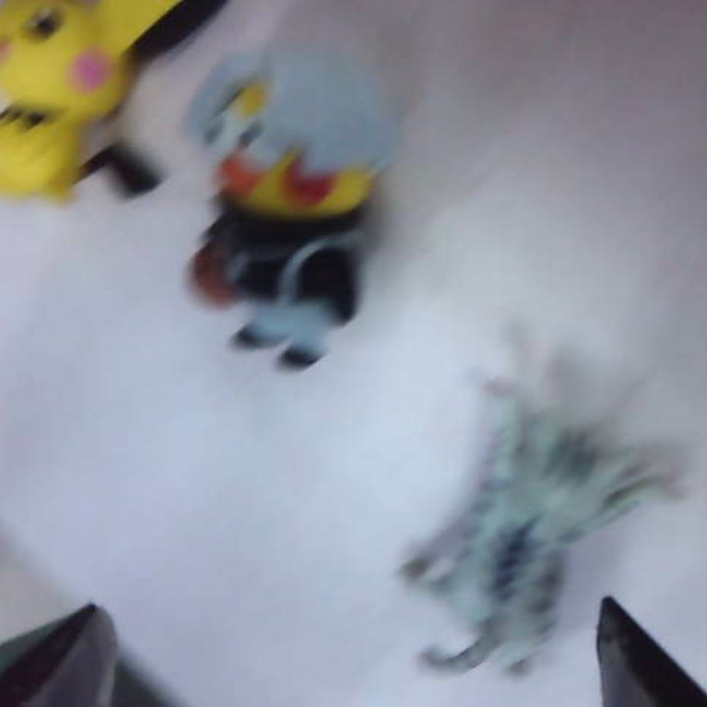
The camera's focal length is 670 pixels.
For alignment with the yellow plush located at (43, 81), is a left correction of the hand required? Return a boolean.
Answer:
true
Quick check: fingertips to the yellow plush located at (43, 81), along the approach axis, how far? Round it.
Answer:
approx. 0.10 m
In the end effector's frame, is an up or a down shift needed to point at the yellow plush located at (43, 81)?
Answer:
up
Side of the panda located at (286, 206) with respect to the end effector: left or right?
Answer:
left
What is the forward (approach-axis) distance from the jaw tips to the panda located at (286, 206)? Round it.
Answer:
approx. 0.06 m
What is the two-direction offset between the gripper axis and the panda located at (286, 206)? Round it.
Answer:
left by 0.02 m, up by 0.04 m
